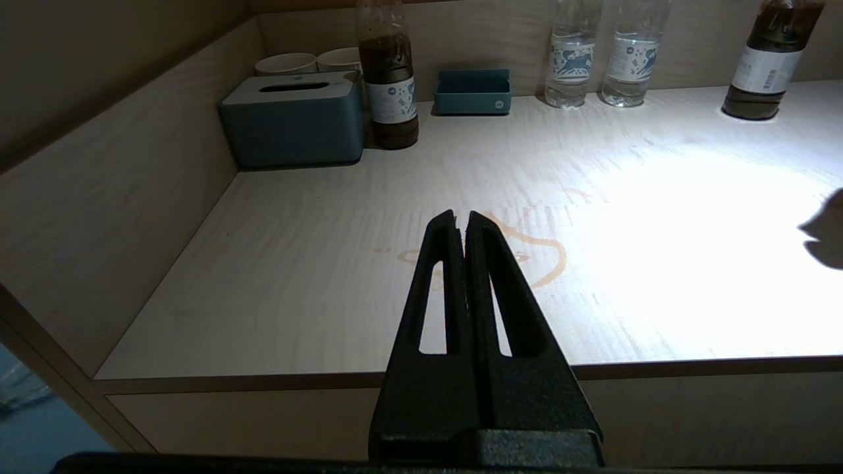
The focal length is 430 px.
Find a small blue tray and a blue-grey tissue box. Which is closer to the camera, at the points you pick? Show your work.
Small blue tray: pixel (472, 91), depth ≈ 67.3 cm
Blue-grey tissue box: pixel (291, 116), depth ≈ 51.5 cm
Comparison: 51.5 < 67.3
Closer to the camera: blue-grey tissue box
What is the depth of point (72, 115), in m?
0.327
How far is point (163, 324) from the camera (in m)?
0.366
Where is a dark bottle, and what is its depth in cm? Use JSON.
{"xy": [774, 73], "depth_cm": 55.5}
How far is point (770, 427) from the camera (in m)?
0.360
